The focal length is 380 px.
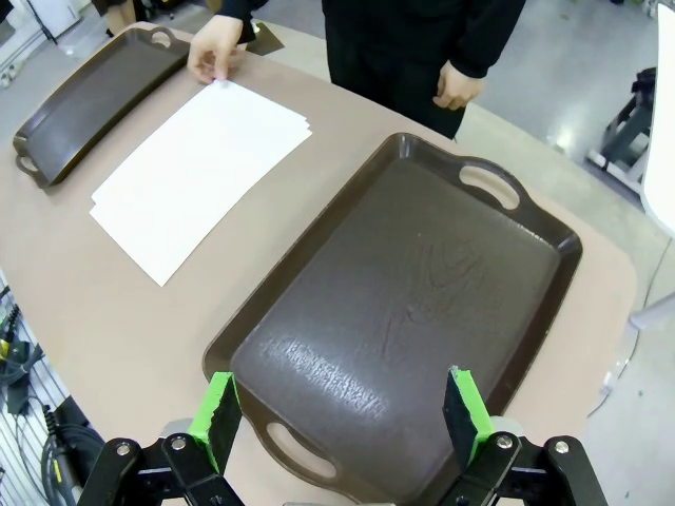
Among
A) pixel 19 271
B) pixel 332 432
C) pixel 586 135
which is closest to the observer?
pixel 332 432

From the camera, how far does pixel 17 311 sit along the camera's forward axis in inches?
18.27

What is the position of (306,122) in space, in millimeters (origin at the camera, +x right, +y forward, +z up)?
(-30, 469, 183)

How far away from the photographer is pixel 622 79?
1.42m

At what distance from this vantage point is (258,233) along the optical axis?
418mm

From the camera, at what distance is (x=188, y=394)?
361 mm

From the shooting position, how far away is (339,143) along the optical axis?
1.482 ft

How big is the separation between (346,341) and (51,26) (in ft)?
8.91

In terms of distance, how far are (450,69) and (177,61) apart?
439 millimetres

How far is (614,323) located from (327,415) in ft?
1.06

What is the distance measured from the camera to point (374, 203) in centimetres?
41.0

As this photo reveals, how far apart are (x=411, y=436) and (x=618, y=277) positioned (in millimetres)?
297

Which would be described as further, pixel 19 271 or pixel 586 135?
pixel 586 135

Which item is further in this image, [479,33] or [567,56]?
[567,56]

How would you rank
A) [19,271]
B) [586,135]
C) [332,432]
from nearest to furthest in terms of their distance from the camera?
1. [332,432]
2. [19,271]
3. [586,135]

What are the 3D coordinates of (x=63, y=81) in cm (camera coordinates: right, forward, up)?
(-51.8, 55.6, 35.8)

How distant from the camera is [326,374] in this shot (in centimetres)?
34.8

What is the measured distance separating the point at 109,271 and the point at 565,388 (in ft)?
1.76

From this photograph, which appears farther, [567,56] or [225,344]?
[567,56]

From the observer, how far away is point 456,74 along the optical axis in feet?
1.66

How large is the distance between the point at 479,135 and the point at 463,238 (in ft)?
4.07

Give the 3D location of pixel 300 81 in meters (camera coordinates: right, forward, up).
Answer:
(-0.043, 0.507, 0.263)

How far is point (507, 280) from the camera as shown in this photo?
372 millimetres
